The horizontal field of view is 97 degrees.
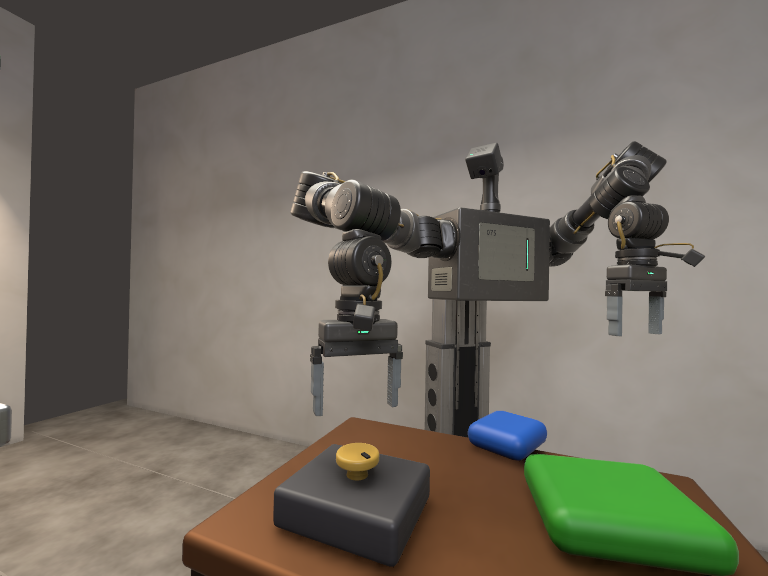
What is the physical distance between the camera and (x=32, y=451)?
2.222m

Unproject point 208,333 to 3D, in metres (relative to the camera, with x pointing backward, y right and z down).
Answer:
(-2.744, -1.408, 0.365)

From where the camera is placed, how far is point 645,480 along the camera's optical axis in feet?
1.436

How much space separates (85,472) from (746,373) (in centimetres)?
342.8

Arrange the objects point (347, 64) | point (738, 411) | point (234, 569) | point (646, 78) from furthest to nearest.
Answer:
point (347, 64) > point (646, 78) > point (738, 411) > point (234, 569)

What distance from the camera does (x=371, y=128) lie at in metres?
2.215

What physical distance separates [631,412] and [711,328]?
518 millimetres

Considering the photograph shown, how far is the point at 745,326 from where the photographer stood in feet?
4.931

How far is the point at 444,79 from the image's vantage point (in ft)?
6.678

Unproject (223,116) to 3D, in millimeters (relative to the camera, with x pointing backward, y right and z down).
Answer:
(-2716, -1275, -1362)

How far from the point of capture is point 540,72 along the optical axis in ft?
6.021

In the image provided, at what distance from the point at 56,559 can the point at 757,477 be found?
292.5 cm

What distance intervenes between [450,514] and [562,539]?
13.1cm

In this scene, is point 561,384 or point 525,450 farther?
point 561,384

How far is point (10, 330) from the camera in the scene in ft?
7.572

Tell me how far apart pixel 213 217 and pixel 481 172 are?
7.806 feet

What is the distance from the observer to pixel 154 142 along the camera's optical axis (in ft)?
9.940

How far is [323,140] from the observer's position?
2.354 m

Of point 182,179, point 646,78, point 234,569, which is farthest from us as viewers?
point 182,179

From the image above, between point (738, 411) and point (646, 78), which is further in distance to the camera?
point (646, 78)

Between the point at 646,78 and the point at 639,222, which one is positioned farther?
the point at 646,78

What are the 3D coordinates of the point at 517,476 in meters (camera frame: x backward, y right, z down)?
(-0.535, 0.209, 0.295)

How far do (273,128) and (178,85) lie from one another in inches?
45.75
